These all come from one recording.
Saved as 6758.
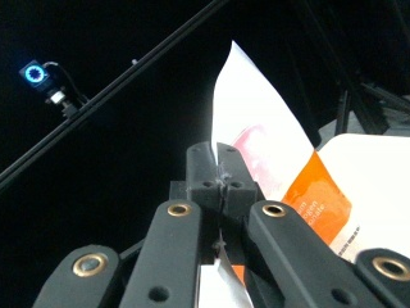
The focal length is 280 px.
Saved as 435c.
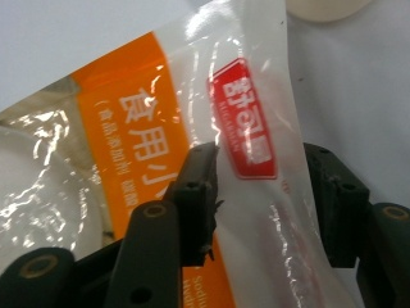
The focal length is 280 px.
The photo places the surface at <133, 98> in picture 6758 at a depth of 106.2 cm.
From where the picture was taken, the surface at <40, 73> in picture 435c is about 14.4 cm away.
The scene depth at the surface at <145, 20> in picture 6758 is 104.9 cm.
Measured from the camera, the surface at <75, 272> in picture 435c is 6.2 cm away.
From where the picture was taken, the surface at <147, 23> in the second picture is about 13.3 cm away.
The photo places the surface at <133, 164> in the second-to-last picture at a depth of 111.4 cm.
